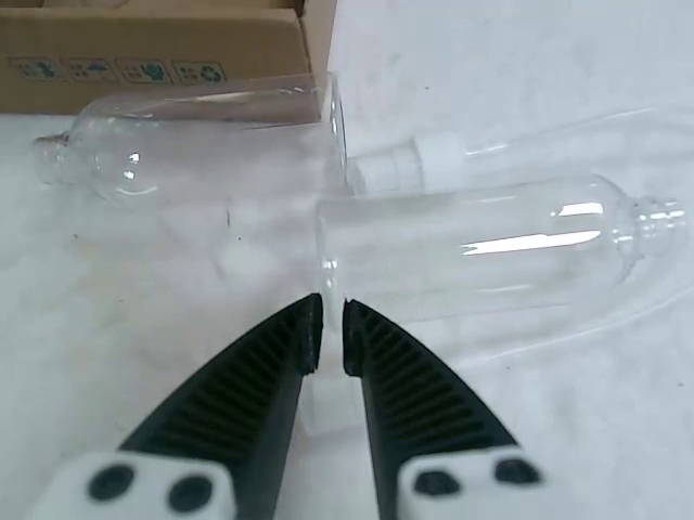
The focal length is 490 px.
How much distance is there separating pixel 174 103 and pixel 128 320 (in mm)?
87

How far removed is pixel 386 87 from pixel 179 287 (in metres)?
0.127

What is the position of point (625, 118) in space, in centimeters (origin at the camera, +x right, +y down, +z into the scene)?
(11.5, -6.0, 20.9)

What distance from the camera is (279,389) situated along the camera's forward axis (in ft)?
0.341

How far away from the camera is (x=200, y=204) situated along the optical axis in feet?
0.664

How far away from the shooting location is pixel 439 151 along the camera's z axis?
203mm

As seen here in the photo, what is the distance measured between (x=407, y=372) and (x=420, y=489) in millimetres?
38

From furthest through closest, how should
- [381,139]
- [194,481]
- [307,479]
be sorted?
[381,139]
[307,479]
[194,481]

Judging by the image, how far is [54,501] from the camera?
0.220 ft

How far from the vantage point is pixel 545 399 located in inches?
6.31

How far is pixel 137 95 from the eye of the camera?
193 millimetres

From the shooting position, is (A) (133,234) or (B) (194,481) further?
(A) (133,234)

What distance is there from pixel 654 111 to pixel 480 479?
199 millimetres

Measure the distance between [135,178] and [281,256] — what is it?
74 millimetres

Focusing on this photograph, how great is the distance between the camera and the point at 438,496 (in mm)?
72

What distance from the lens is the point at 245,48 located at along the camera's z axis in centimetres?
16.8

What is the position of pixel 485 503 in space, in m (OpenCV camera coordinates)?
(0.019, 0.035, 0.070)

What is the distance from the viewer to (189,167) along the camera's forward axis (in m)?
0.210

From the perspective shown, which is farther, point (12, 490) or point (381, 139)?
point (381, 139)

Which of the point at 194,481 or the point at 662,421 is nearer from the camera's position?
the point at 194,481

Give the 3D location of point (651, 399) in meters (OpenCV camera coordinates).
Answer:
(0.095, 0.045, 0.158)

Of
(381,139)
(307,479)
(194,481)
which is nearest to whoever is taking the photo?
(194,481)

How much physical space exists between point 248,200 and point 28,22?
0.094m
